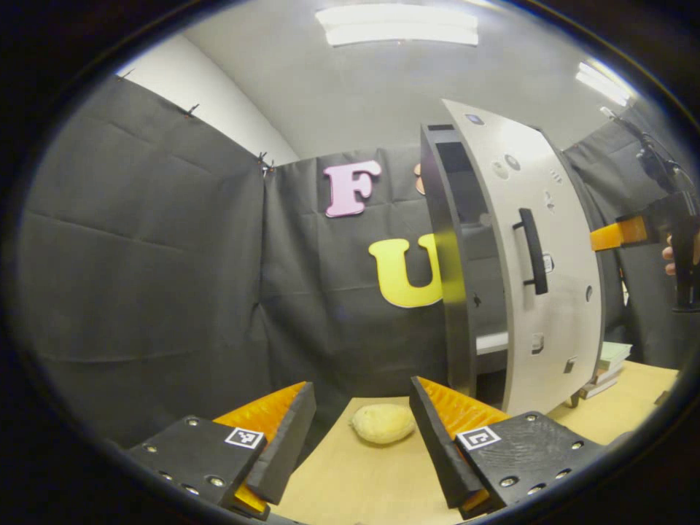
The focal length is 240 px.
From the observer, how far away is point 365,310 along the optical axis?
94.7cm

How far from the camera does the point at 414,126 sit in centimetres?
216.5

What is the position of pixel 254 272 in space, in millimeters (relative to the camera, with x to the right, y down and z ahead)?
(-444, 51, 1023)

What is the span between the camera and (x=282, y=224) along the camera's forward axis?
1.095 meters

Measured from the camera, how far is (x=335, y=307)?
3.198 feet

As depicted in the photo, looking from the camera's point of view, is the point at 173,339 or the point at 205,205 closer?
the point at 173,339

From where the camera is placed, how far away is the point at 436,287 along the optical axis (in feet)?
2.917

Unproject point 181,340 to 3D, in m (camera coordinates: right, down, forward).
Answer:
(-0.559, 0.285, 0.578)

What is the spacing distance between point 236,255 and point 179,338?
1.568ft

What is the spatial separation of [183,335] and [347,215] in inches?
34.86

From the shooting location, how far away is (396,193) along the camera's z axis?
1.045 m

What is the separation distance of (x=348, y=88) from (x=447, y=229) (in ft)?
7.008

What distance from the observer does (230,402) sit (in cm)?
66.0

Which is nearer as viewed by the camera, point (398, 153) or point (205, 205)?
point (205, 205)

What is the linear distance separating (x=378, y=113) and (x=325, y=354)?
254.3 cm

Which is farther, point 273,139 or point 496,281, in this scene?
point 273,139

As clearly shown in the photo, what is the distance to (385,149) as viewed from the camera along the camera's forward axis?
3.762 ft

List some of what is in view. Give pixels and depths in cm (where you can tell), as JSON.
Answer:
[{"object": "cabinet door", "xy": [545, 262]}, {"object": "table", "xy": [363, 488]}, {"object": "shelf", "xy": [491, 341], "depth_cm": 46.3}]
